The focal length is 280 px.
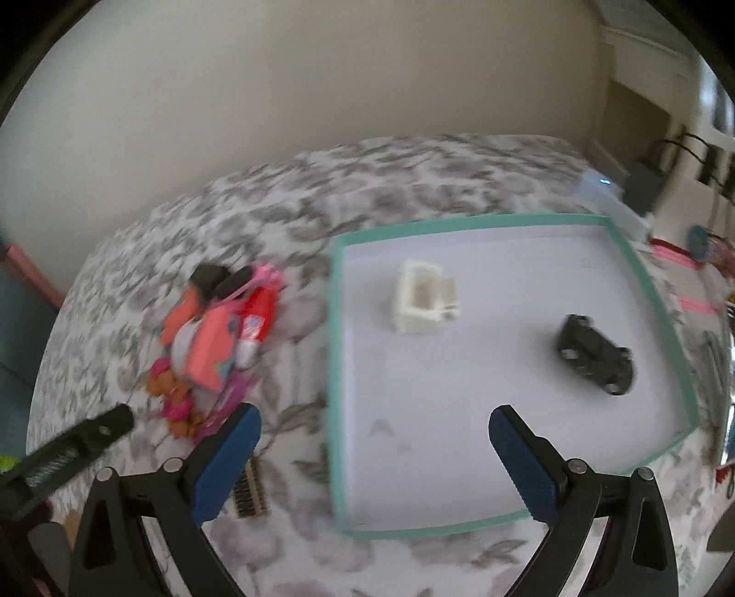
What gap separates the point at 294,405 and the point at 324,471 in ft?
0.180

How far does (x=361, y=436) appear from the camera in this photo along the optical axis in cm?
18.0

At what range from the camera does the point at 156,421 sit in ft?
0.689

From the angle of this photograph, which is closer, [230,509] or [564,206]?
[230,509]

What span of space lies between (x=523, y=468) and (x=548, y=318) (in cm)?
16.0

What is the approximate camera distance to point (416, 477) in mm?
160

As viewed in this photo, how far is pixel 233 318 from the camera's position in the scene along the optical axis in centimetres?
22.2

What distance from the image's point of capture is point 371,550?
139 mm

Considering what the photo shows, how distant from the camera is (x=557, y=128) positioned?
0.353 metres

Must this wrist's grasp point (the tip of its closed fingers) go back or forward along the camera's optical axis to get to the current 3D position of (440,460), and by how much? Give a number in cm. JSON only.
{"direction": "forward", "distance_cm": 3.3}

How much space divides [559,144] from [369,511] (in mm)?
569

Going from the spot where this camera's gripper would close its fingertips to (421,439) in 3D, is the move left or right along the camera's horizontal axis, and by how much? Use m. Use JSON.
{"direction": "right", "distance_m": 0.031}

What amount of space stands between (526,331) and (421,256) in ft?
0.366

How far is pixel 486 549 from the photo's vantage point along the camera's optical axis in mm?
126

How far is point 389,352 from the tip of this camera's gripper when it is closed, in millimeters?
79

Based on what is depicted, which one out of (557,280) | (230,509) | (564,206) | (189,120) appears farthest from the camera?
(189,120)

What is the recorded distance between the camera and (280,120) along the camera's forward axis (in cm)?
38.9

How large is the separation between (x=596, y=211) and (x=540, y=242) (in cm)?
12.9

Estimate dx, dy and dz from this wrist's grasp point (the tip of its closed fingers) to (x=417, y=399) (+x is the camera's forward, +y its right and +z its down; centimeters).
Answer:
(5.6, 2.9, 1.5)

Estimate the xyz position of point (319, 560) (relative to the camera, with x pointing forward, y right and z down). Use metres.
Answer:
(0.139, -0.036, 0.159)

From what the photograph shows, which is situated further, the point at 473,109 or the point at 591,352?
the point at 473,109

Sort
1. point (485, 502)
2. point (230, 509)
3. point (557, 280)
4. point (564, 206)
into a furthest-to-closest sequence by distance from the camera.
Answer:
point (564, 206)
point (557, 280)
point (230, 509)
point (485, 502)

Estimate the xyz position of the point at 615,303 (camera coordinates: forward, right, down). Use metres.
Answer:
(0.188, 0.222, -0.019)

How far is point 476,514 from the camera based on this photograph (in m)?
0.140

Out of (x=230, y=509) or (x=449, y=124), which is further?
(x=449, y=124)

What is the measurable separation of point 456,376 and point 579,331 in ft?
0.314

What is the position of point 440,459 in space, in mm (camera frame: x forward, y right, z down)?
(163, 43, 87)
